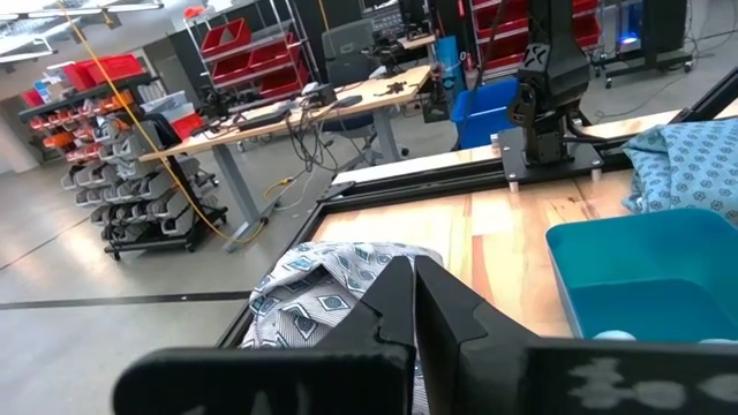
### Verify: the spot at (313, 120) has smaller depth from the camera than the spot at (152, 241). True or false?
true

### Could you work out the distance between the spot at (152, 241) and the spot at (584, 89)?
about 117.6 in

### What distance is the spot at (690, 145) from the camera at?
about 14.9 in

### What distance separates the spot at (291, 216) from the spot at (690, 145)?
about 100.9 in

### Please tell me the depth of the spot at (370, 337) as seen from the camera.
about 2.4 in

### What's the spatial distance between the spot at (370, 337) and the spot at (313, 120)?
about 73.6 in

